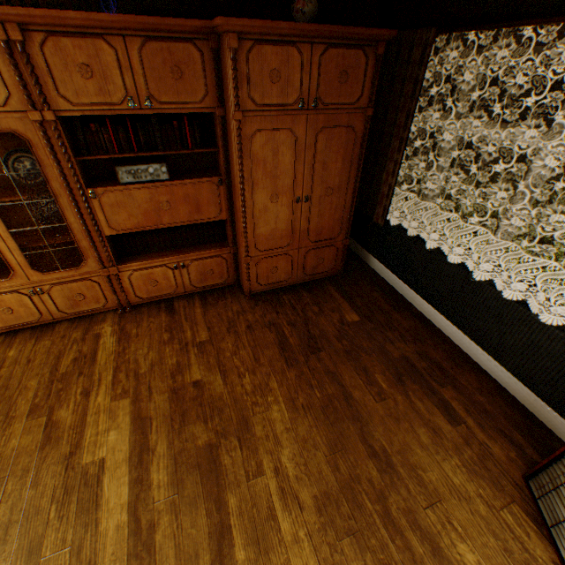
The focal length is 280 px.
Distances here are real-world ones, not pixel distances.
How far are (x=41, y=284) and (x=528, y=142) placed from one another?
176 inches

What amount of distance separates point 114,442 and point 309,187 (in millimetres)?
2855

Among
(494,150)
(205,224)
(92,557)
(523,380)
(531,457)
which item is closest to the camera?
(92,557)

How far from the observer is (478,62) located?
94.0 inches

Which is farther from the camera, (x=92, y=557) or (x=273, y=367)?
(x=273, y=367)

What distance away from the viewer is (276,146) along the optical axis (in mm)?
2613

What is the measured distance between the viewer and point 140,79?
2203mm

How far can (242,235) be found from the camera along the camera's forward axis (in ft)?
9.91

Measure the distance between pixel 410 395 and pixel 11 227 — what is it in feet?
13.5

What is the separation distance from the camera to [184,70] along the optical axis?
227 cm

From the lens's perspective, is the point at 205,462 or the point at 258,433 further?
the point at 258,433

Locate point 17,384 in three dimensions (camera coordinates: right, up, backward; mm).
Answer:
(-2397, -921, -2553)

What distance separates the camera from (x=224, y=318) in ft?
10.7

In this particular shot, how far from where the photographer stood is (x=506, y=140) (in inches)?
90.7

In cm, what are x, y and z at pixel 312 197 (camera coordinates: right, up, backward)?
(32, 92, -306)

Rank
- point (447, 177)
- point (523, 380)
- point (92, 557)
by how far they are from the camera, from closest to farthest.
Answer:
1. point (92, 557)
2. point (523, 380)
3. point (447, 177)

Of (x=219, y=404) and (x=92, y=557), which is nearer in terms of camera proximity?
(x=92, y=557)

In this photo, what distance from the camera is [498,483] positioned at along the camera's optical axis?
2.02 m

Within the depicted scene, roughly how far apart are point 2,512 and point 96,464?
541mm

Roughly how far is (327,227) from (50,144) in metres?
2.65

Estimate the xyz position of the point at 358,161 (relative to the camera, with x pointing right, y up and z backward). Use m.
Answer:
(0.81, 1.28, -3.00)

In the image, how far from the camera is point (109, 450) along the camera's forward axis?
7.00 ft

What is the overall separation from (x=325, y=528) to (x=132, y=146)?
3.31m
